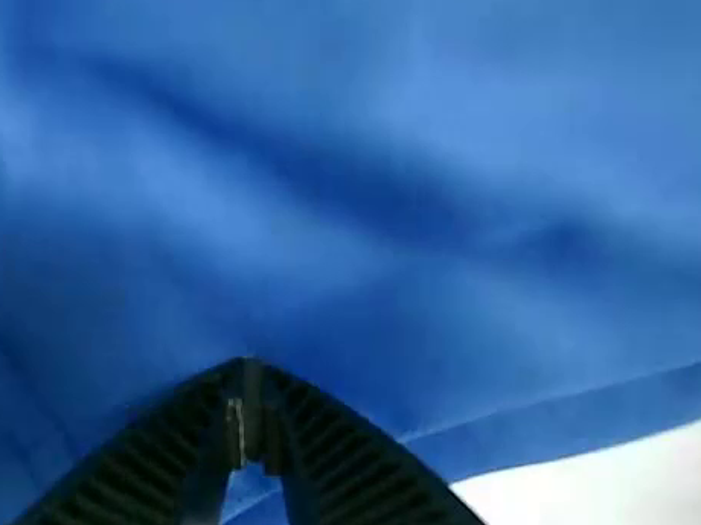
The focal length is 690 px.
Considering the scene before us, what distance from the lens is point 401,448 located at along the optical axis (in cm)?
10.4

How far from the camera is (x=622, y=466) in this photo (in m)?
0.153

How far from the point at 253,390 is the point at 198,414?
0.042ft

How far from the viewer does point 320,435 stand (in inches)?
4.18

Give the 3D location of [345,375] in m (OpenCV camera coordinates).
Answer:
(-0.001, 0.021, 0.130)

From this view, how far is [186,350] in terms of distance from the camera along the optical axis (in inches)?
4.81

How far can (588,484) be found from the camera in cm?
15.5

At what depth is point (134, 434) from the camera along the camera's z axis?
101 millimetres

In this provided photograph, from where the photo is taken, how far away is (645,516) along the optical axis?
0.523 ft

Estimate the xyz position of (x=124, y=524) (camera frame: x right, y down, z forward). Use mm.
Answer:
(-29, 33, 85)

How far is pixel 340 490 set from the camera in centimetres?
9.4

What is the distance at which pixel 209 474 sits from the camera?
0.336ft

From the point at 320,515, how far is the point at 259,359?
4.2 cm

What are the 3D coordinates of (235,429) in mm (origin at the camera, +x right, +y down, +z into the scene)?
(-19, 28, 115)
